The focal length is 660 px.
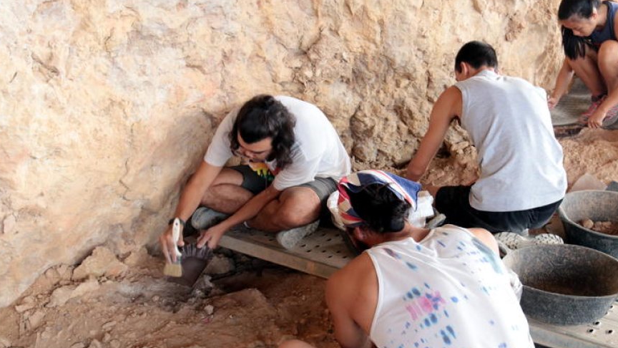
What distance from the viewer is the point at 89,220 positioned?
9.41 ft

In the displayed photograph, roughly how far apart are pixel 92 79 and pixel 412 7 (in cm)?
171

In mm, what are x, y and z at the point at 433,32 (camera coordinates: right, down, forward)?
(681, -772, 3645)

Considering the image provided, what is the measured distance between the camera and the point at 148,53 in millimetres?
2744

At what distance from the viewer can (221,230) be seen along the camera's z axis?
311cm

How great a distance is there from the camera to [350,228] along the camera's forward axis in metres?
2.45

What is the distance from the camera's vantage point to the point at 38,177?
2527 mm

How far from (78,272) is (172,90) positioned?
902mm

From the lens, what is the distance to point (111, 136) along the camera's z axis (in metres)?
2.72

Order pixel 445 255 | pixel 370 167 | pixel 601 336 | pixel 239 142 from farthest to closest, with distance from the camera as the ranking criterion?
pixel 370 167
pixel 239 142
pixel 601 336
pixel 445 255

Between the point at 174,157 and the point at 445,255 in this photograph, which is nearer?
the point at 445,255

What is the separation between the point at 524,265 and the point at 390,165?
4.25 ft

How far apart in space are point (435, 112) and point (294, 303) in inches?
43.4

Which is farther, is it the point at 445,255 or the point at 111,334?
the point at 111,334

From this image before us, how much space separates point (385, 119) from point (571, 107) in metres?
1.50

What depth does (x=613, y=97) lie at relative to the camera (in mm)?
3932

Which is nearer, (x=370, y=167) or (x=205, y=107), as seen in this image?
(x=205, y=107)

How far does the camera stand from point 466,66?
3.09 m

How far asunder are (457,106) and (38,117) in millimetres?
1790

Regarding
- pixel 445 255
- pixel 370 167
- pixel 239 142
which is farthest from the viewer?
pixel 370 167

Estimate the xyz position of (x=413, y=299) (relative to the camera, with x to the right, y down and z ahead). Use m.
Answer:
(0.29, 0.35, 1.84)

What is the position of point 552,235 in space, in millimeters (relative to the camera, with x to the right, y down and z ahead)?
(1112, 279, 3075)

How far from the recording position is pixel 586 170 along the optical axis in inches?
148
